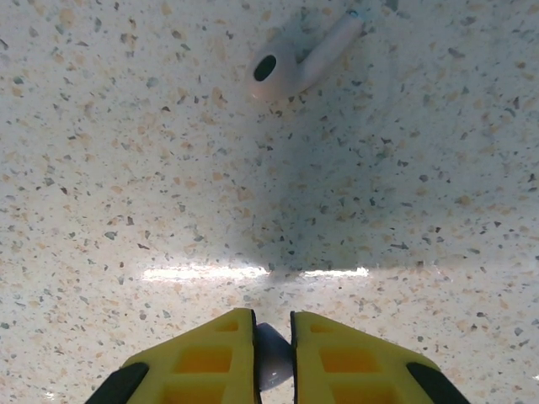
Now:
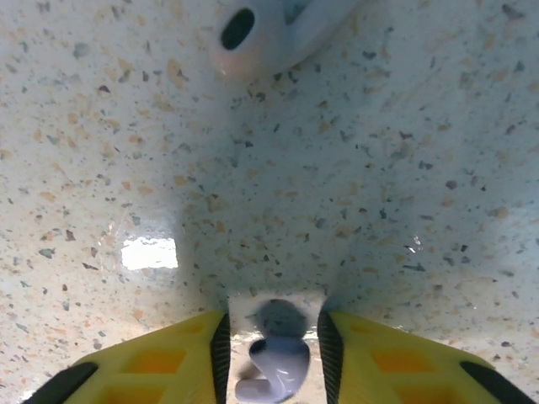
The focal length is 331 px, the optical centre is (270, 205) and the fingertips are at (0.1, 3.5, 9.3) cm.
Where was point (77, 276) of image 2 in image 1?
[132, 255]
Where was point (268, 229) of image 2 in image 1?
[283, 214]
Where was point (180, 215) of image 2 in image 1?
[216, 204]
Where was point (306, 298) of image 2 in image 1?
[314, 272]
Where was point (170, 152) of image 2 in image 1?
[211, 155]
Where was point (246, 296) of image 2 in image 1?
[265, 271]
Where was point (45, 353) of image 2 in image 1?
[99, 323]
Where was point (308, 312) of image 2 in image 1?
[316, 285]
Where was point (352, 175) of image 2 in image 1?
[347, 171]
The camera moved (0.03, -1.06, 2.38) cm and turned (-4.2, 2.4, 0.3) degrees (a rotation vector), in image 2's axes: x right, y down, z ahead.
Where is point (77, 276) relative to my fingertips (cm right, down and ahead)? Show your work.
In image 1: (132, 255)
Lens distortion: small
Corrected for the turn = (132, 255) rotated by (4.2, -2.4, -0.3) degrees = (117, 232)
Parallax in y = 232 − 276 = -44 px
Pixels from centre = 232 − 205 = 27 px
Depth = (focal length × move down − pixels from centre × move ahead) / parallax = (331 × (-1.06) − 27 × 2.38) / (-44) = (-350.86 − 64.26) / (-44) = -415.12 / (-44) = 9.4 cm
Right of the camera = (x − centre x) × depth / focal length = (77 − 270) × 9.4 / 331 = -5.5 cm
Down from the camera = (y − centre y) × depth / focal length = (276 − 205) × 9.4 / 331 = 2.0 cm
From the fingertips = (right, down, depth) − fingertips = (-5.5, 2.0, 9.4) − (0.1, 3.5, 9.3) = (-5.6, -1.5, 0.1) cm
Would closing now pinch that exact spot? no
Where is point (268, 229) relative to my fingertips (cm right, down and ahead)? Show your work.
In image 1: (283, 214)
Lens distortion: small
Corrected for the turn = (283, 214) rotated by (4.2, -2.4, -0.3) degrees = (269, 190)
Parallax in y = 190 − 229 = -39 px
Pixels from centre = 190 − 205 = -15 px
Depth = (focal length × move down − pixels from centre × move ahead) / parallax = (331 × (-1.06) − (-15) × 2.38) / (-39) = (-350.86 − (-35.7)) / (-39) = -315.16 / (-39) = 8.1 cm
Right of the camera = (x − centre x) × depth / focal length = (268 − 270) × 8.1 / 331 = 0.0 cm
Down from the camera = (y − centre y) × depth / focal length = (229 − 205) × 8.1 / 331 = 0.6 cm
From the fingertips = (right, down, depth) − fingertips = (0.0, 0.6, 8.1) − (0.1, 3.5, 9.3) = (-0.1, -2.9, -1.2) cm
Would closing now pinch that exact spot? no
